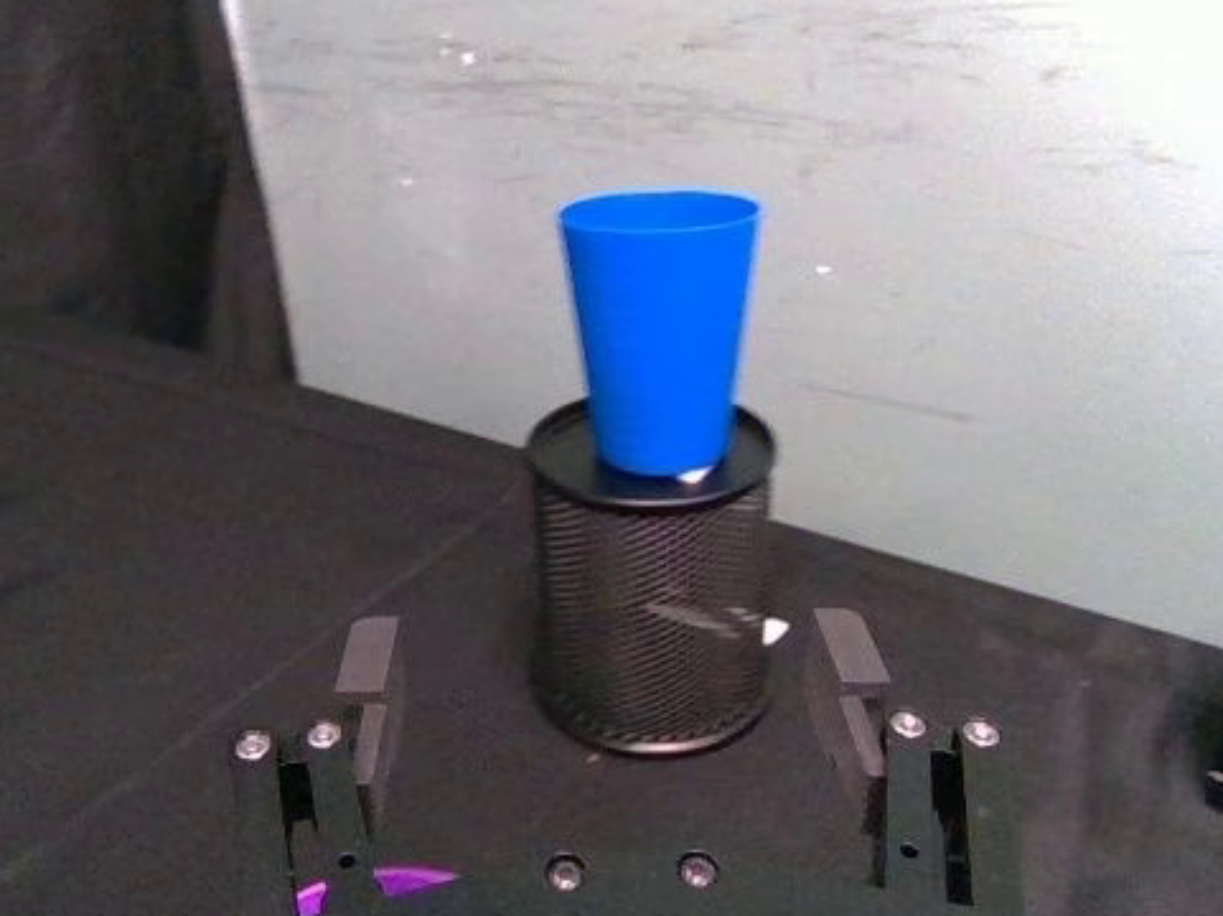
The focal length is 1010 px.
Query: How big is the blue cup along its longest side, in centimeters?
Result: 9.6
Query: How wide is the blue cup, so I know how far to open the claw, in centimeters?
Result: 4.9
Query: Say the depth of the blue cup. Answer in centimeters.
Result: 28.9
